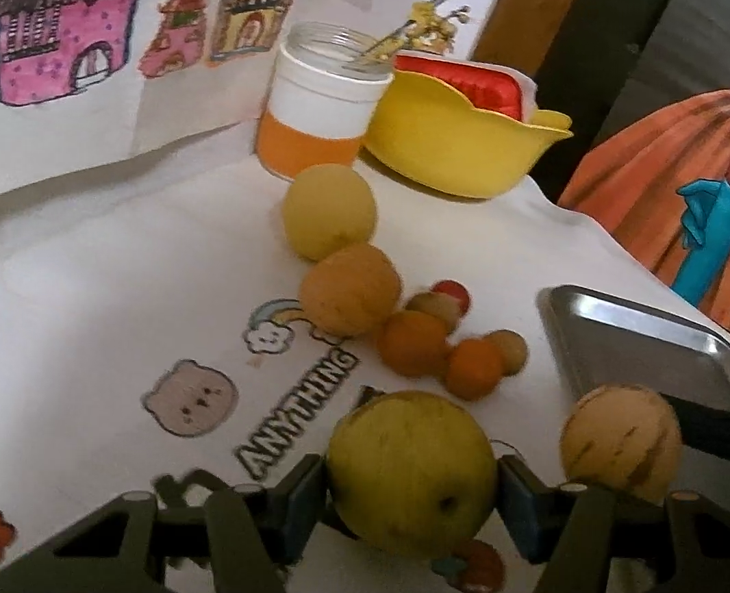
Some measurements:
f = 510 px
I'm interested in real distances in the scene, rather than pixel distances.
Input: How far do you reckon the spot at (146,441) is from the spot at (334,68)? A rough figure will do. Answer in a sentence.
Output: distance from the spot at (146,441) to the spot at (334,68) is roughly 26 centimeters
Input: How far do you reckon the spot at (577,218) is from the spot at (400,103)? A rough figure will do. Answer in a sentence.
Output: distance from the spot at (577,218) to the spot at (400,103) is roughly 27 centimeters
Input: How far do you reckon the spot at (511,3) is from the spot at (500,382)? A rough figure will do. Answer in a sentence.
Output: distance from the spot at (511,3) to the spot at (500,382) is roughly 45 centimeters
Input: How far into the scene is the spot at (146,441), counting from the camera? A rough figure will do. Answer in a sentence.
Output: In camera coordinates, the spot at (146,441) has a depth of 17 centimeters.
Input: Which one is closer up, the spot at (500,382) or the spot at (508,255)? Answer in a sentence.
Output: Comparing the spot at (500,382) and the spot at (508,255), the smaller distance from the camera belongs to the spot at (500,382).
